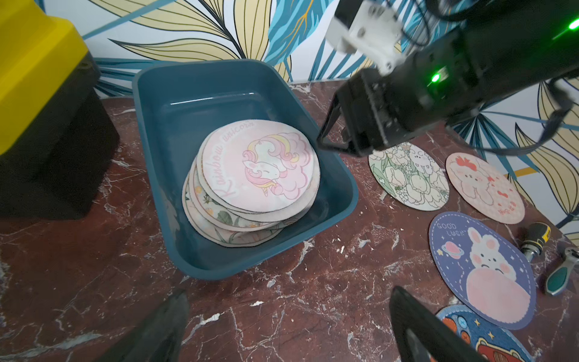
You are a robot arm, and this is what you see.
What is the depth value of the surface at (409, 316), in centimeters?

~8 centimeters

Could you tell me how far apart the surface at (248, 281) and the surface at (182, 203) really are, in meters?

~0.14 meters

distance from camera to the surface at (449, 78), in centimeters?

~14 centimeters

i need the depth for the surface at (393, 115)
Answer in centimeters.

~18 centimeters

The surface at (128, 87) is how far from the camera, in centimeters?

~41 centimeters

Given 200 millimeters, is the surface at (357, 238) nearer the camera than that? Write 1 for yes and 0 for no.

0

